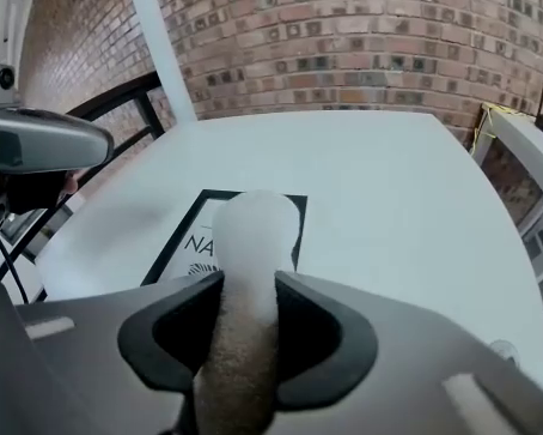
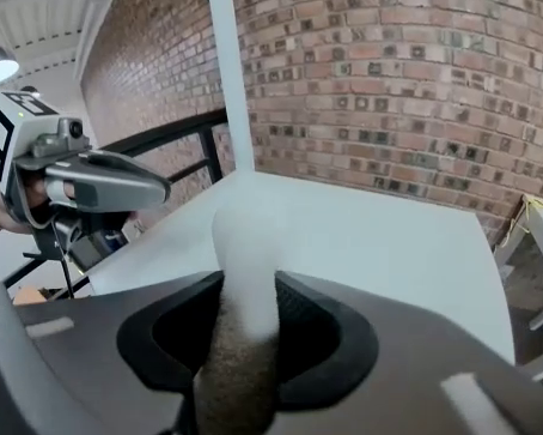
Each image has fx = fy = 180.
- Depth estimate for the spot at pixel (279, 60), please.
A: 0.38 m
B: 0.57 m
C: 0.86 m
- B
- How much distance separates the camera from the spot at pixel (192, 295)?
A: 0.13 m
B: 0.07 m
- B
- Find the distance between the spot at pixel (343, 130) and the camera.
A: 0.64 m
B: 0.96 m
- A
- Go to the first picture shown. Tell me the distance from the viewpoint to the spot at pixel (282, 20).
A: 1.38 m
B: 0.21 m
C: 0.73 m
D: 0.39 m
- D
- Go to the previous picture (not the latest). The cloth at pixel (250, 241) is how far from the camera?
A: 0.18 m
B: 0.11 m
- B
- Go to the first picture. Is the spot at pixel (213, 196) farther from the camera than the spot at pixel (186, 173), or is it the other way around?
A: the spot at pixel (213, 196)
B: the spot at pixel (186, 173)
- B
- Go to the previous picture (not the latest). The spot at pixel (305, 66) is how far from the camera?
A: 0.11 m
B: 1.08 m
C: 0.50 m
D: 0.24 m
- C
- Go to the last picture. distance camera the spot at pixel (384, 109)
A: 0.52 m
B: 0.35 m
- A
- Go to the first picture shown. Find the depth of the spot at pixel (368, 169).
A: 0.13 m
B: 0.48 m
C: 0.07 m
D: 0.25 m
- D
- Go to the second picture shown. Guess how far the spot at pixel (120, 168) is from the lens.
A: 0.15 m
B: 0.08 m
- A
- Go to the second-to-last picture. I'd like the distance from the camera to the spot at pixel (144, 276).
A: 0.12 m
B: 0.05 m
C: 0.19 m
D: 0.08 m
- C
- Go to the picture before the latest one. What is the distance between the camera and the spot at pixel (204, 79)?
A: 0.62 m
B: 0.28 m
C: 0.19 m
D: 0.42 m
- A
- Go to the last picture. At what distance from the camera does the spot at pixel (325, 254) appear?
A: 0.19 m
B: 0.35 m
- B
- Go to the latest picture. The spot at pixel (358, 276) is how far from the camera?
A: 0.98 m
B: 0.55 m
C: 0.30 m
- C
